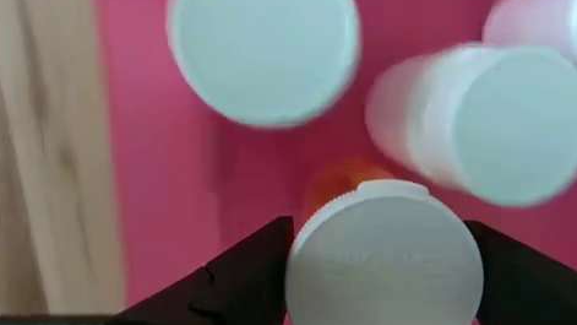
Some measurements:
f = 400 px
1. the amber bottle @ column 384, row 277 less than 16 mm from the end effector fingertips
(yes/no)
no
